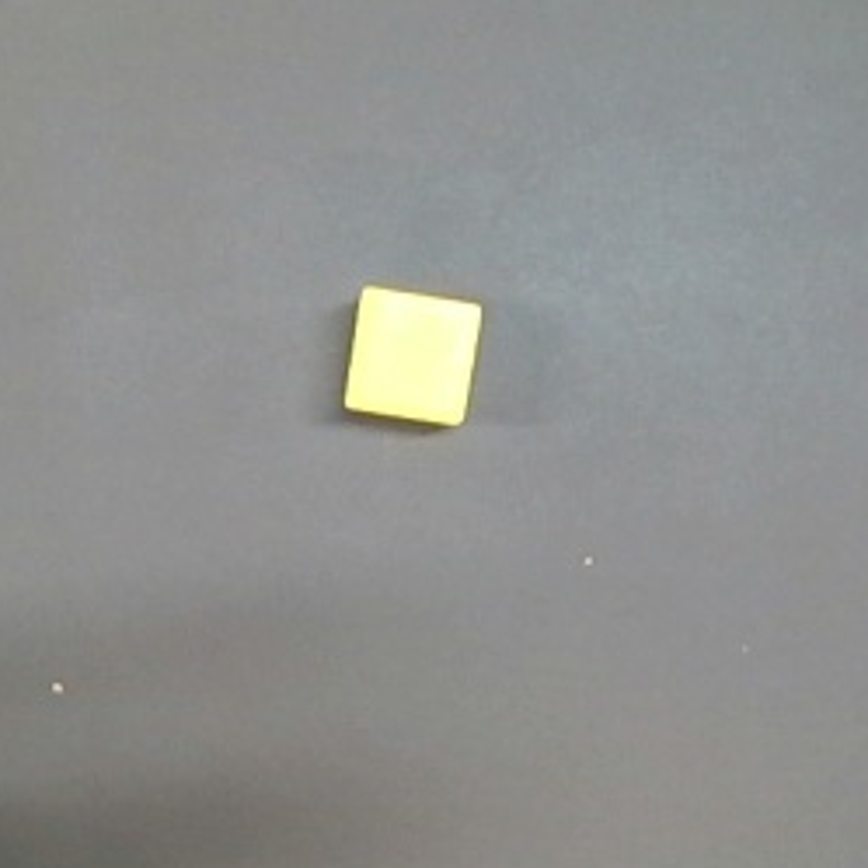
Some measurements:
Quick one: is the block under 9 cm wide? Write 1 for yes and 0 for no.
1
